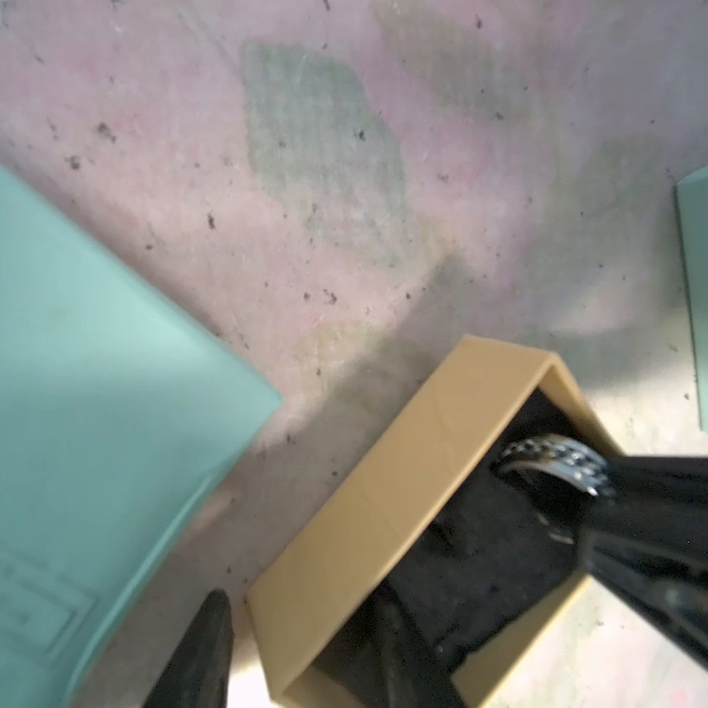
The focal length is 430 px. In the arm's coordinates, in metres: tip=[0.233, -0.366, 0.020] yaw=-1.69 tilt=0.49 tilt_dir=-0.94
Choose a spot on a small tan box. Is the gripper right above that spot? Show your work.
Small tan box: pixel (371, 548)
Going straight down, the gripper lands at: (300, 595)
Offset right in the image: about 0.009 m
Offset up in the image: about 0.017 m
Image right, in the arm's axes = (cos(yaw), sin(yaw)) = (cos(-1.69), sin(-1.69)) = (-0.119, -0.993)
Image up, in the arm's axes = (-sin(yaw), cos(yaw)) = (0.993, -0.119)
Move = offset right * image right + offset up * image up = 0.009 * (-0.119, -0.993) + 0.017 * (0.993, -0.119) = (0.016, -0.011) m
Goal = tip + move = (0.233, -0.366) + (0.016, -0.011) = (0.249, -0.377) m
Distance to move = sqrt(0.016^2 + (-0.011)^2) = 0.019 m
Lined up (within 0.02 m)? 0.019 < 0.02, so yes
